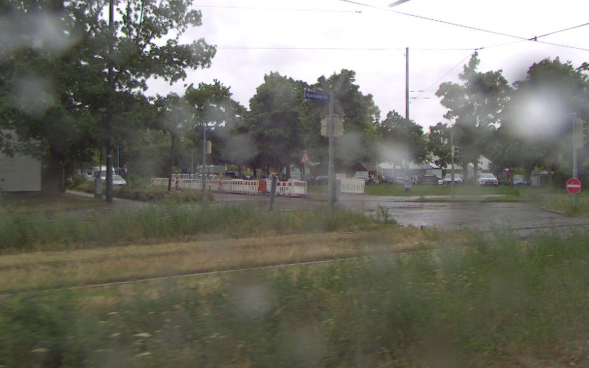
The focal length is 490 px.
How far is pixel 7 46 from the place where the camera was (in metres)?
20.5

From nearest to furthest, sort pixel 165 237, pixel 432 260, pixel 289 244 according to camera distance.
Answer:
pixel 432 260 → pixel 289 244 → pixel 165 237

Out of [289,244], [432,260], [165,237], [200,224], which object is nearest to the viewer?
[432,260]

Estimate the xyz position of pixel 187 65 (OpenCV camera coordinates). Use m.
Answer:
(-5.52, -5.84, 24.36)

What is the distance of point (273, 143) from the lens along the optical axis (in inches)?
1740

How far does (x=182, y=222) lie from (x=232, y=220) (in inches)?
57.8

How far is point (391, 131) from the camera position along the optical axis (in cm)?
6325

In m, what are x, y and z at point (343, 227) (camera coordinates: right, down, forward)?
(1.25, 1.08, 12.80)

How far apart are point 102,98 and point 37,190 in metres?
6.57

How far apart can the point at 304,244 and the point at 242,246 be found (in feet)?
4.03

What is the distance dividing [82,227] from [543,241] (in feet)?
27.3

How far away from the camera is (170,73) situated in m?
23.0

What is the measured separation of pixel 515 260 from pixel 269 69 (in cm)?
4917

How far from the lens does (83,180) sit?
150 ft

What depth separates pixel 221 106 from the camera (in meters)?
55.0

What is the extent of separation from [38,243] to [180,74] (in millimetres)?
16236

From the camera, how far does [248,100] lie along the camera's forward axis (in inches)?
2067

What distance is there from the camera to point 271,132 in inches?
1629

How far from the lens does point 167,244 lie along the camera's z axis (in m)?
9.37

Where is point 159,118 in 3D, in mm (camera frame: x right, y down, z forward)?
(-5966, -2781, 21007)

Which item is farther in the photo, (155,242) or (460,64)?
(460,64)

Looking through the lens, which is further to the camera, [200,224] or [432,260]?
[200,224]

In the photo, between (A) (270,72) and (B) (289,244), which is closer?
(B) (289,244)
